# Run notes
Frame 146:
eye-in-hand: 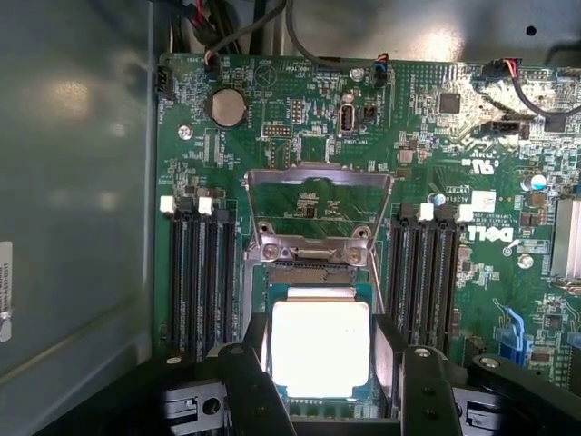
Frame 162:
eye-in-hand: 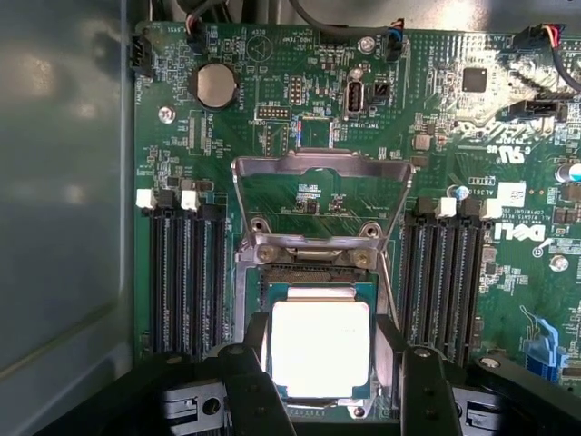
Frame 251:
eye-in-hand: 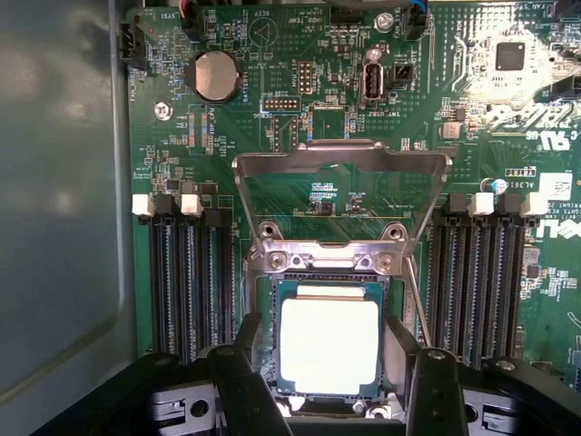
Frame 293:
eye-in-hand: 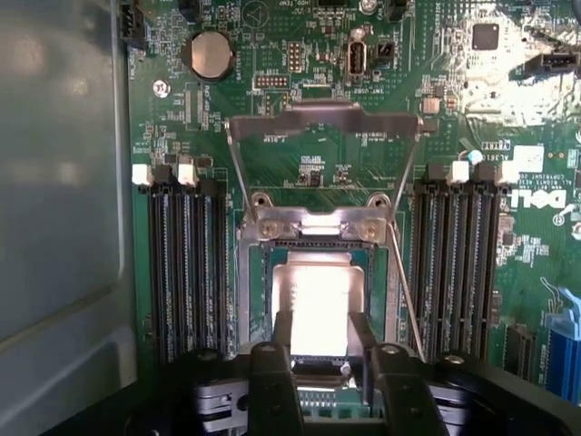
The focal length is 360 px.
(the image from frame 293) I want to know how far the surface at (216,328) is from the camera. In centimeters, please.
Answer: 17.6
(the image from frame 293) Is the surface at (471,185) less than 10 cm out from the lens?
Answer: no
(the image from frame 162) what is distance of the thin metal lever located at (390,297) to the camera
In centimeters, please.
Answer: 17.2
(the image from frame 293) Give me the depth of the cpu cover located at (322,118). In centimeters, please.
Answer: 10.5
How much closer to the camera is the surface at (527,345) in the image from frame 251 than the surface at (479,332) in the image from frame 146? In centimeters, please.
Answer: 4.6
